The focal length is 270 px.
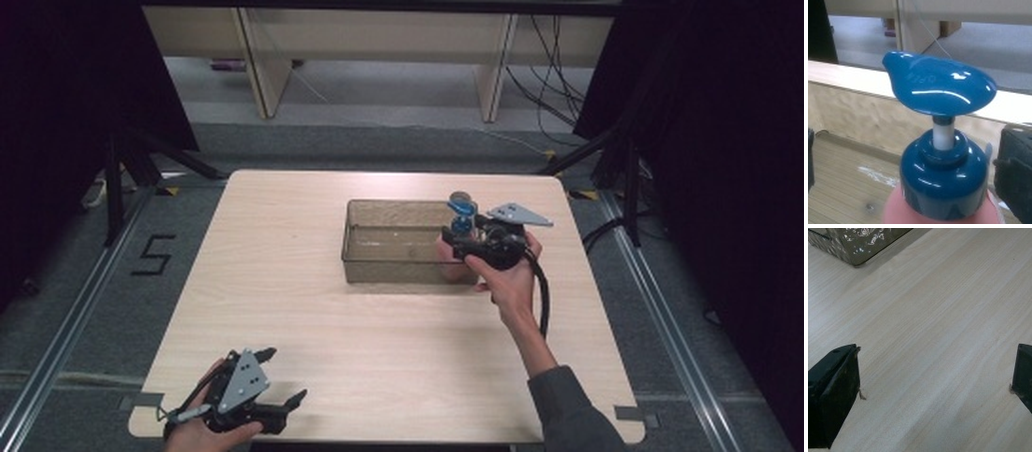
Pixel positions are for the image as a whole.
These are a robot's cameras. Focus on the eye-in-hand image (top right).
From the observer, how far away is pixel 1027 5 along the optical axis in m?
1.43

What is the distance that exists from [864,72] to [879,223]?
0.30m

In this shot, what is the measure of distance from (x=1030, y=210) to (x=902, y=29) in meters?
1.67

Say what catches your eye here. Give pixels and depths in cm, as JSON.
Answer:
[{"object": "pump bottle", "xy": [946, 182], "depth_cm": 10.5}]

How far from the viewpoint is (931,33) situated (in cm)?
194.3

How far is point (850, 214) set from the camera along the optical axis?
0.24 meters

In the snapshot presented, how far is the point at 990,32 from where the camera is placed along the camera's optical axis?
2292mm

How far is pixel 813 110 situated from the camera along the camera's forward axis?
0.32 metres

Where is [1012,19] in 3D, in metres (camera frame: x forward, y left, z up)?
(1.486, -0.464, 0.473)

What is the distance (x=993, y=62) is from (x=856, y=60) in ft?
3.14

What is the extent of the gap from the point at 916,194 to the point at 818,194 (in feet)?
0.62

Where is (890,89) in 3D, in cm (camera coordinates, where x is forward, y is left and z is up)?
(42.0, 4.8, 3.4)

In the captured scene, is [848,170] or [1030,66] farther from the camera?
[1030,66]

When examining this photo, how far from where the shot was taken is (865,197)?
25.9 cm

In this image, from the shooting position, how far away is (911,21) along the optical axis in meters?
1.67

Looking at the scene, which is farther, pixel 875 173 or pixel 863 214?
pixel 875 173

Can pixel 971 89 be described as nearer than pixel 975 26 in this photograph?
Yes

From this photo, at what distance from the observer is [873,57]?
2.00 m
